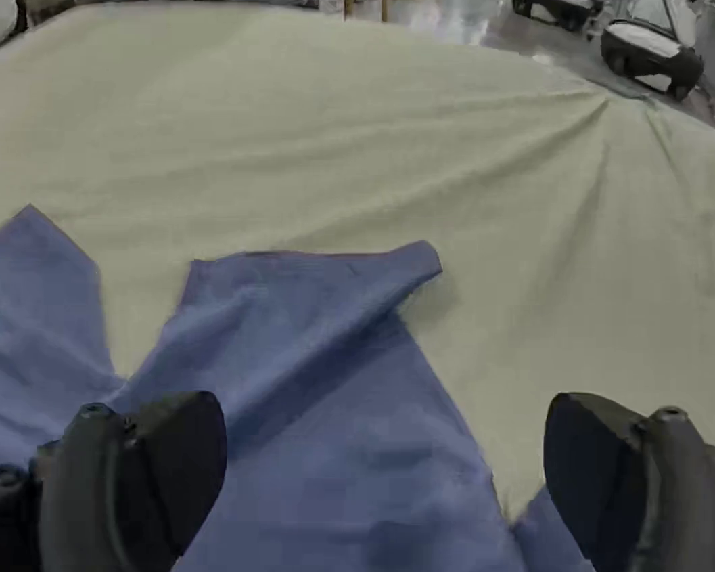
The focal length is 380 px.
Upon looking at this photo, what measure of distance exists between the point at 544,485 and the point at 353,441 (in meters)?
0.106

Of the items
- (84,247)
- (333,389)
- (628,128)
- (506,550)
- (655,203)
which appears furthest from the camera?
(628,128)

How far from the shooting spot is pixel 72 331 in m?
0.217

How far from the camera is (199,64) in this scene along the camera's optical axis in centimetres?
43.7

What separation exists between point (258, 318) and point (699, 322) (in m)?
0.335

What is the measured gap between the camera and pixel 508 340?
9.06 inches

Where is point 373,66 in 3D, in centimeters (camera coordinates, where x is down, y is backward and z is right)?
(-27.9, -43.8, 1.7)

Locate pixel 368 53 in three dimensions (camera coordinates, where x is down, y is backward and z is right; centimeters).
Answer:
(-31.6, -46.2, 1.1)

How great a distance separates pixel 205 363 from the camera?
21.3cm

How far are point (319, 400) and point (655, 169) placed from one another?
434 mm

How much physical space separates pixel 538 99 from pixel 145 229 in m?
0.464

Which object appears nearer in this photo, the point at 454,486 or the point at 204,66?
the point at 454,486

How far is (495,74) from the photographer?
0.448 meters

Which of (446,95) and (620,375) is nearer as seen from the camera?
(620,375)

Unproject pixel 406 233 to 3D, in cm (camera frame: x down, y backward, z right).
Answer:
(-3.8, -27.7, 3.5)

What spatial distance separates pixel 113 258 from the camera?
25.3 centimetres

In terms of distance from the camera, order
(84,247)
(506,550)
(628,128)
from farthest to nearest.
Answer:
(628,128) → (84,247) → (506,550)

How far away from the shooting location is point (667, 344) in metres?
0.223

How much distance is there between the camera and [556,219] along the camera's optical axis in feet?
0.955

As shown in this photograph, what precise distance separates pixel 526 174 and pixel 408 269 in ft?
0.555

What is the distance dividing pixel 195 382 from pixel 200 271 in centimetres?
7.9

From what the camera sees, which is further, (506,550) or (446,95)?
(446,95)

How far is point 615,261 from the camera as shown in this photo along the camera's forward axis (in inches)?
10.49
